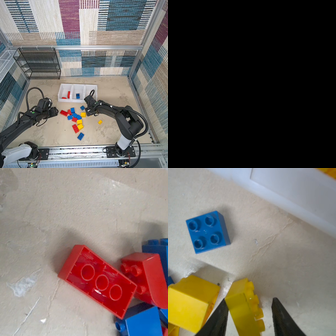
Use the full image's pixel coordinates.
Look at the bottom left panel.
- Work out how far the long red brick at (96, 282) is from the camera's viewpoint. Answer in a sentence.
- The distance between the camera and the long red brick at (96, 282) comes out to 7.3 inches.
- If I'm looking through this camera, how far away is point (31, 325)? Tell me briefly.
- From the lens, point (31, 325) is about 7.0 inches away.
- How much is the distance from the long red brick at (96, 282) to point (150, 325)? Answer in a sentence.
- distance from the long red brick at (96, 282) to point (150, 325) is roughly 2.9 inches
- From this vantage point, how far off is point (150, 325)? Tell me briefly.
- The scene depth at point (150, 325) is 8.4 inches.
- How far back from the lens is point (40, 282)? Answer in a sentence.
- The distance between the camera and point (40, 282) comes out to 7.1 inches.
